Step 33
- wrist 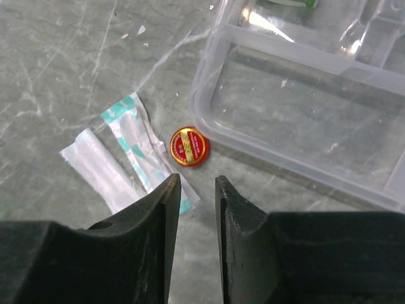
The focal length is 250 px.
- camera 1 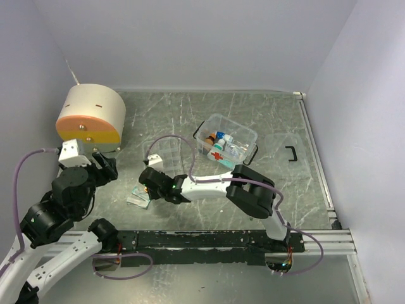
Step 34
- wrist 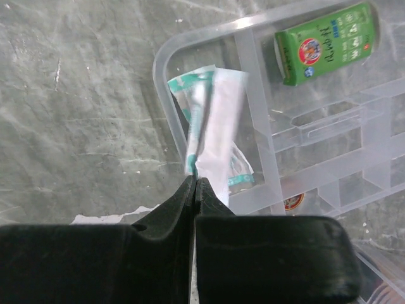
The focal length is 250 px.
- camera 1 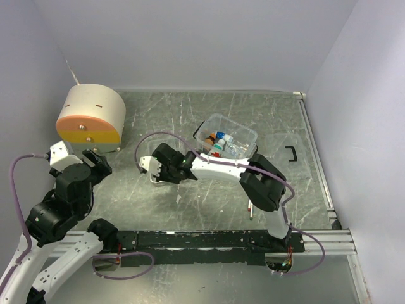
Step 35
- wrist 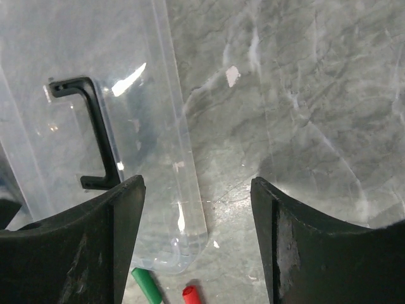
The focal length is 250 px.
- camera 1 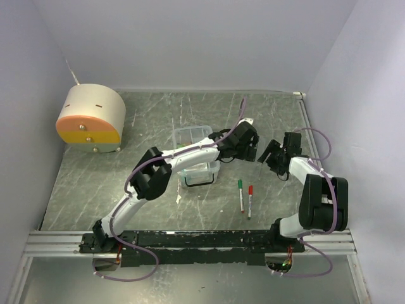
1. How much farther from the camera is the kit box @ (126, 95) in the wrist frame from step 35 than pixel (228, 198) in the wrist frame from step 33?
7.0 cm
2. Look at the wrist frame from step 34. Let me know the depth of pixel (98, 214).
18.0 cm
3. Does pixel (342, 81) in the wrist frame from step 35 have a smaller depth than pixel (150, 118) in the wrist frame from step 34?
Yes
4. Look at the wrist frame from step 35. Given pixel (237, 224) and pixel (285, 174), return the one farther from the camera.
Pixel (237, 224)
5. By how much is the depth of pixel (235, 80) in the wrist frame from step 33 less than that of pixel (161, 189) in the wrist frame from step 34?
2.9 cm
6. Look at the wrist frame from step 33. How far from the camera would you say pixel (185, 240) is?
17.5 cm
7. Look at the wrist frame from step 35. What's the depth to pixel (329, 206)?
14.5 cm
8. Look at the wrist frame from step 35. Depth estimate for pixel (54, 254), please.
6.1 cm
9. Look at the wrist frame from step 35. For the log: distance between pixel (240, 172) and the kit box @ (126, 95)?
9.4 cm
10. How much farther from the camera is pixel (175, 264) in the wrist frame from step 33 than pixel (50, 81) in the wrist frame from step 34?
3.3 cm
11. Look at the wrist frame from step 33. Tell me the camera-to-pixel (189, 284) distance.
17.8 cm
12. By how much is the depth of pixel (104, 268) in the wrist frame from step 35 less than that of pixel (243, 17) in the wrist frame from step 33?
6.0 cm
